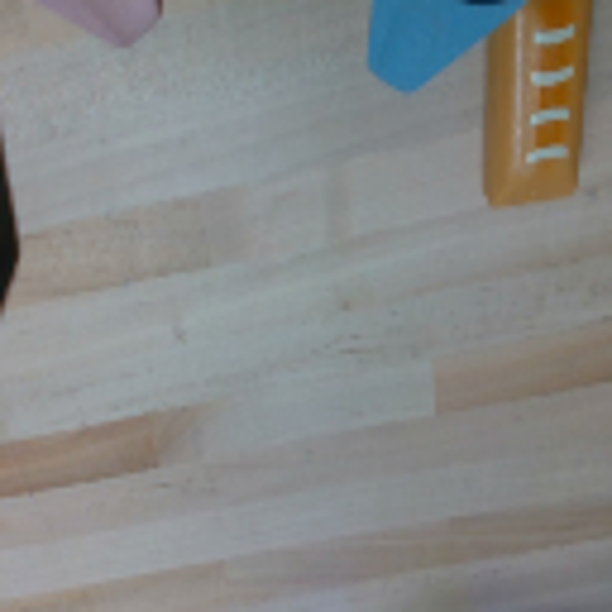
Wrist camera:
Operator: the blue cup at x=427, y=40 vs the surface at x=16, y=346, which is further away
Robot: the surface at x=16, y=346
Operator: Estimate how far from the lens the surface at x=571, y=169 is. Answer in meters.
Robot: 0.314 meters
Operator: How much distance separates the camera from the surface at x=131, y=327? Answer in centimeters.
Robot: 37.2 centimeters
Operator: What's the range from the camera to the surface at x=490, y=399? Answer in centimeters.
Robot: 40.1 centimeters
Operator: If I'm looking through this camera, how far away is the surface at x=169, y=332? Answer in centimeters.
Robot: 37.4 centimeters
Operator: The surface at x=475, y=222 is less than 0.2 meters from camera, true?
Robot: no
